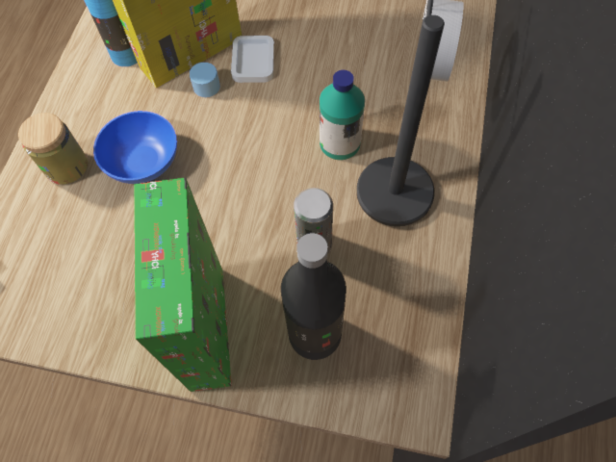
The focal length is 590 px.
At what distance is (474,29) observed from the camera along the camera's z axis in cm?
109.2

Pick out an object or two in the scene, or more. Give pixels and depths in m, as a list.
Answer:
- tray [252,59]: 1.067 m
- cylinder [204,79]: 1.005 m
- bottle [314,300]: 0.641 m

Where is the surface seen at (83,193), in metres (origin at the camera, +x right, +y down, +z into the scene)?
(-0.364, -0.060, 0.955)

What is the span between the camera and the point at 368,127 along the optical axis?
3.283 feet

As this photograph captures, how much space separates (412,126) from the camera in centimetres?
76.4

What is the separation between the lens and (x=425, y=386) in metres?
0.81

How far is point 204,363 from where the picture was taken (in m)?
0.69

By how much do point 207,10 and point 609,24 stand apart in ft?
2.29

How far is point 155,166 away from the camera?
3.180ft

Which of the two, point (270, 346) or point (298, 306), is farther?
point (270, 346)

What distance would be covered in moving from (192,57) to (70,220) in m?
0.35

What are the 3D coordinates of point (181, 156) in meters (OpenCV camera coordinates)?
(-0.211, -0.124, 0.983)

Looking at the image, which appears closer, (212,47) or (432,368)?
(432,368)

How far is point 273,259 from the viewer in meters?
0.90

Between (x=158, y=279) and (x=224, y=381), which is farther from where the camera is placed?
(x=224, y=381)

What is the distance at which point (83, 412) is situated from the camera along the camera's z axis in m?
1.55

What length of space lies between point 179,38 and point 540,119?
629mm

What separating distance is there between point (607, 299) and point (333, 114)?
569 mm
